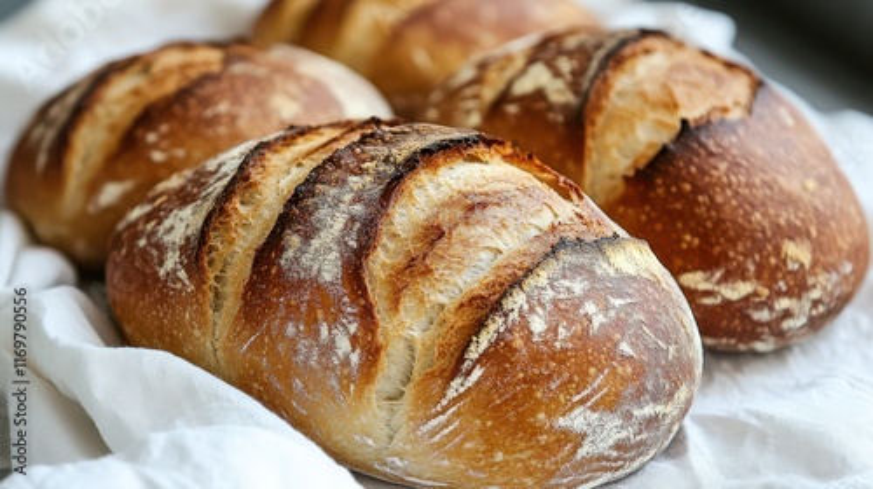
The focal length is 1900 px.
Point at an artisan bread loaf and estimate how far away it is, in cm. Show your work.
Position in the image: (683, 170)
Edge pixels: (501, 51), (854, 289)
Span in the image = √((854 - 501)² + (289 - 51)²) = 426 px
Real span ≈ 18.0 cm
Depth = focal length · real span / span in the image = 1900 · 18.0 / 426 = 80.3 cm
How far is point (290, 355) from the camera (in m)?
0.702
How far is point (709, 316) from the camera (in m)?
0.791
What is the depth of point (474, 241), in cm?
70.9
